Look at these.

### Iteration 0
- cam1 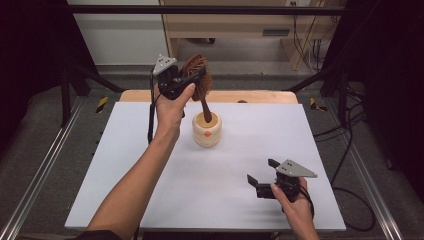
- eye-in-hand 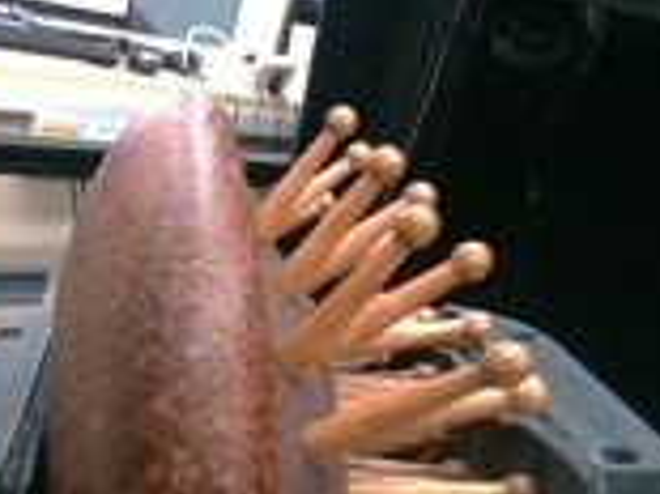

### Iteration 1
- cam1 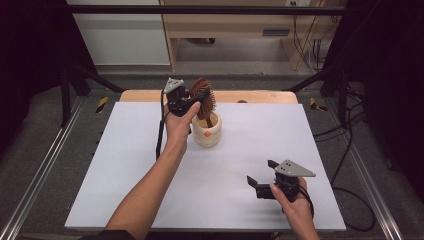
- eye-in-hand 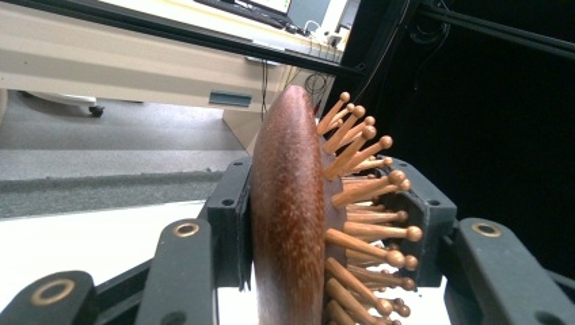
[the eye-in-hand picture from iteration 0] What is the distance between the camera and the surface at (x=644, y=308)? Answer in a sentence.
In camera coordinates, the surface at (x=644, y=308) has a depth of 1.35 m.
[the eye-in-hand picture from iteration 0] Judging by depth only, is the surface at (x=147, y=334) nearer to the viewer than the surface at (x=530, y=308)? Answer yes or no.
Yes
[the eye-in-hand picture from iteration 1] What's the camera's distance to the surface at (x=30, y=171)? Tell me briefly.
The surface at (x=30, y=171) is at a depth of 1.12 m.
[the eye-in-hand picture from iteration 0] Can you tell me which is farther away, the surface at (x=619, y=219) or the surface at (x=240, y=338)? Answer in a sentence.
Of the surface at (x=619, y=219) and the surface at (x=240, y=338), the more distant from the viewpoint is the surface at (x=619, y=219).
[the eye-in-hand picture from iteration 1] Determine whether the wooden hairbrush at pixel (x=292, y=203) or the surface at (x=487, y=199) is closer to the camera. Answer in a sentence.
Of the wooden hairbrush at pixel (x=292, y=203) and the surface at (x=487, y=199), nearest the camera position is the wooden hairbrush at pixel (x=292, y=203).
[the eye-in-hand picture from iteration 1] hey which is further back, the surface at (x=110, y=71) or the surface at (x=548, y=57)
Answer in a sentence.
Of the surface at (x=110, y=71) and the surface at (x=548, y=57), the more remote from the camera is the surface at (x=110, y=71).
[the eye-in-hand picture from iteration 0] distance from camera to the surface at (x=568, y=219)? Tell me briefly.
The camera depth at the surface at (x=568, y=219) is 1.44 m.
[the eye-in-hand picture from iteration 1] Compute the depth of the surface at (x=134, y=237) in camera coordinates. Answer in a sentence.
The surface at (x=134, y=237) appears at a camera distance of 0.32 m.
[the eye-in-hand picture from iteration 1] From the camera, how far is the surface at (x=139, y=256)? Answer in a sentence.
The camera is separated from the surface at (x=139, y=256) by 0.30 m.
